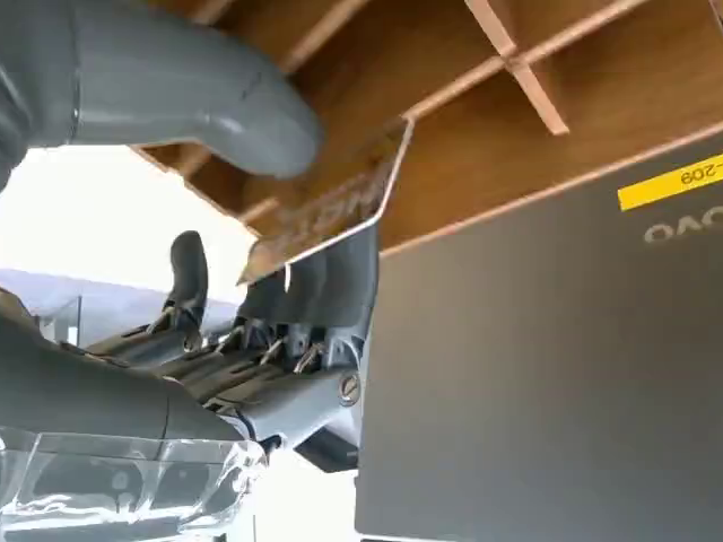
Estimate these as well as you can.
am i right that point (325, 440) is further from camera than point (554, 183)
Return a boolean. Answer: True
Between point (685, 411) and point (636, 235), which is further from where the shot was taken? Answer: The more distant is point (636, 235).
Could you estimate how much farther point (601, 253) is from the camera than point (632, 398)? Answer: Point (601, 253) is 34 millimetres farther back.
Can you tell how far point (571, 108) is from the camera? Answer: Close to 137 millimetres.
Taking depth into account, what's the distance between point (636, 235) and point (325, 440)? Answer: Estimated: 1342 millimetres.
